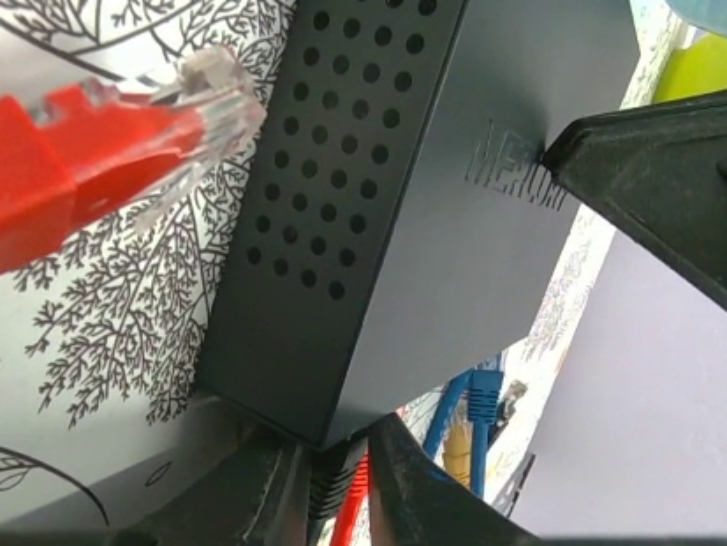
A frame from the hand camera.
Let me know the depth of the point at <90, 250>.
8.2 centimeters
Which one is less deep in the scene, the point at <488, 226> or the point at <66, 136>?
the point at <66, 136>
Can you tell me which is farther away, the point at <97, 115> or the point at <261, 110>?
the point at <261, 110>
